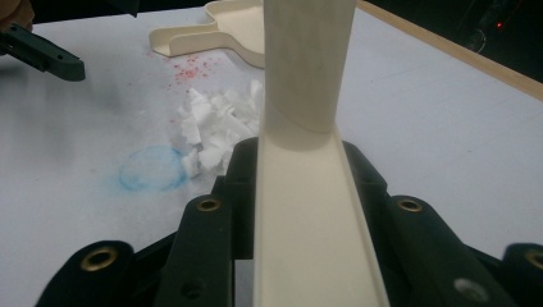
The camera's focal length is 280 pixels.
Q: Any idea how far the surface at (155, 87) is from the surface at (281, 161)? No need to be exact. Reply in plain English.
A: About 22 centimetres.
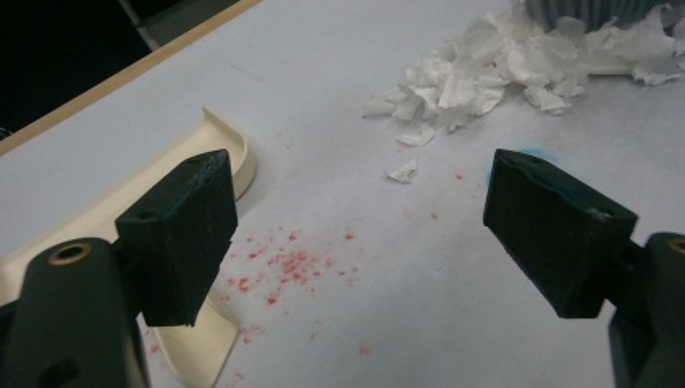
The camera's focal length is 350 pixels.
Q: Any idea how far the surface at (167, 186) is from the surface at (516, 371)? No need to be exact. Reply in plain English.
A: About 14 centimetres.
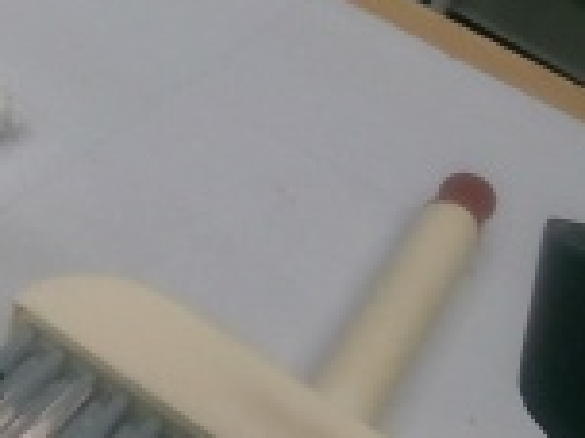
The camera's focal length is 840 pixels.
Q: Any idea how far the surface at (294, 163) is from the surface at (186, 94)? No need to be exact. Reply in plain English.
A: About 5 centimetres.
